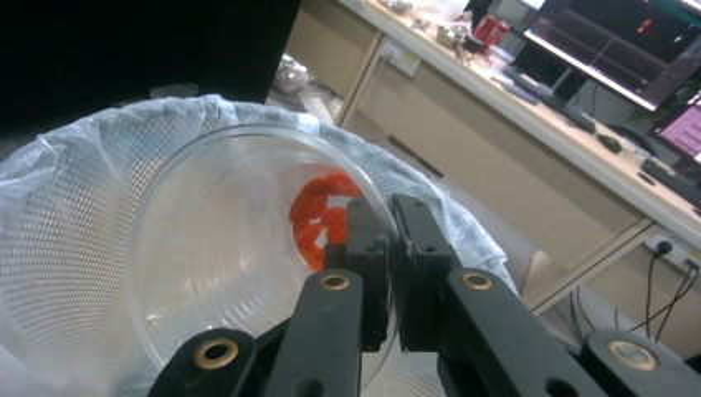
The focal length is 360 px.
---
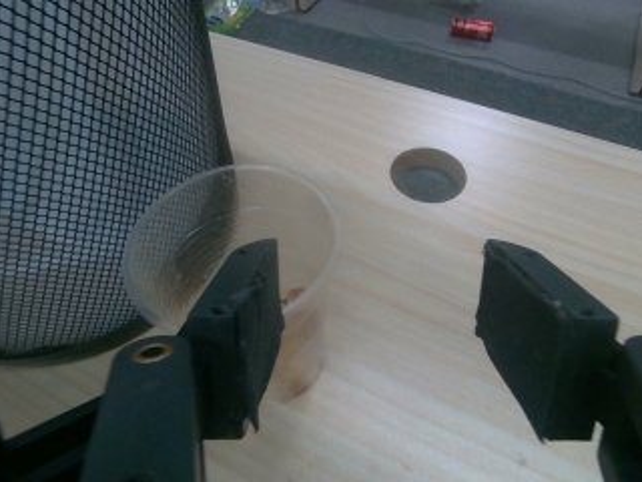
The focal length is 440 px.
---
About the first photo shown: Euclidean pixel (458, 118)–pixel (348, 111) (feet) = 1.6
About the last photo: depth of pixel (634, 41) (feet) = 4.7
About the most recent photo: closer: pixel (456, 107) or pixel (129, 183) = pixel (129, 183)
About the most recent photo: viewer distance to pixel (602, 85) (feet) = 4.3
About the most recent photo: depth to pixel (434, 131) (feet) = 1.1
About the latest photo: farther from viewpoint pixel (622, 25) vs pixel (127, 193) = pixel (622, 25)
